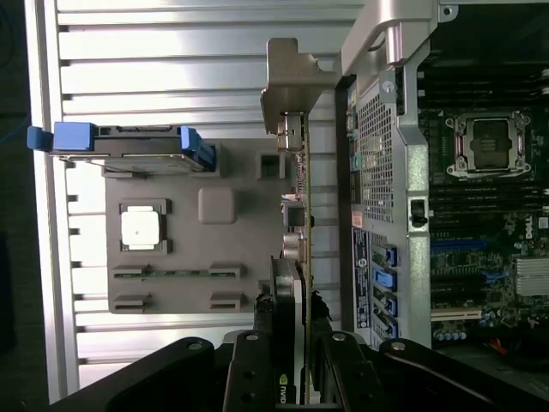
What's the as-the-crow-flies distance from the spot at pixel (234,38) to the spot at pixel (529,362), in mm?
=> 482 mm
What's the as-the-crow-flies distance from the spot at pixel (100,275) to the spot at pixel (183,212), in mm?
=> 129 mm
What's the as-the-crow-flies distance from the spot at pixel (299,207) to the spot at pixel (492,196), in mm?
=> 352 mm
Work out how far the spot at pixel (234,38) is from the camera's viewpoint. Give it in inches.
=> 15.8 in
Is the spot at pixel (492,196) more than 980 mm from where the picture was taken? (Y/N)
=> N
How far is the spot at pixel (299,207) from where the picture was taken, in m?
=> 0.145 m
